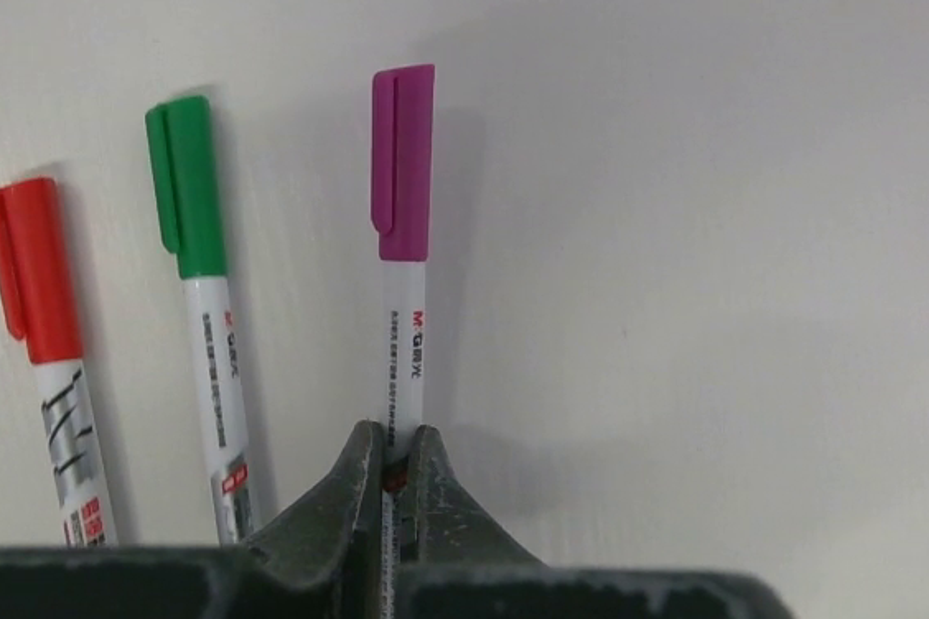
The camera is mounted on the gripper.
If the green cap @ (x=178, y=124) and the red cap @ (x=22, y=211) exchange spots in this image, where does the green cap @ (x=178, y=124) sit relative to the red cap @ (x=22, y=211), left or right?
Left

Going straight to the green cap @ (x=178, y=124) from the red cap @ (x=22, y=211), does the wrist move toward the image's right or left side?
Right

